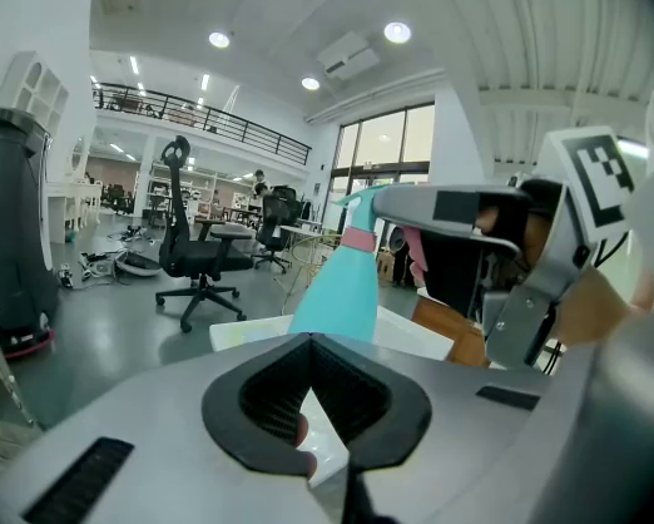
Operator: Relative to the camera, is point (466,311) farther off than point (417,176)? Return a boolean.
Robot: false
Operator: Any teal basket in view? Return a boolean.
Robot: false
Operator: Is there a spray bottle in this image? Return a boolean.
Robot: true
